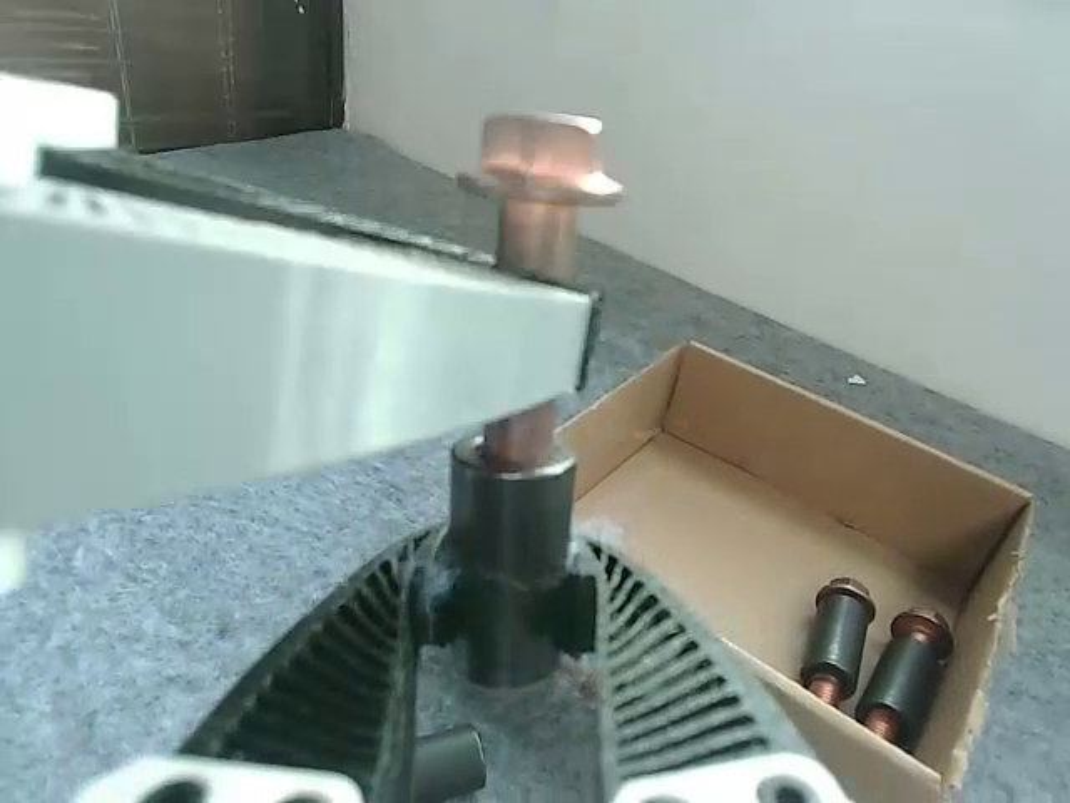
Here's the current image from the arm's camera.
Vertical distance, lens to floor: 8.4 in
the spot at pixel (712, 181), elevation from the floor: 2.8 in
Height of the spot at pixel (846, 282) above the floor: 1.6 in
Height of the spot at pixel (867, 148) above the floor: 4.7 in
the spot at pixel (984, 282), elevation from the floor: 2.7 in
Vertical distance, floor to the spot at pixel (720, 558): 0.0 in
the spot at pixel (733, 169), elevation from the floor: 3.3 in
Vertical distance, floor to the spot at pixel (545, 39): 5.0 in
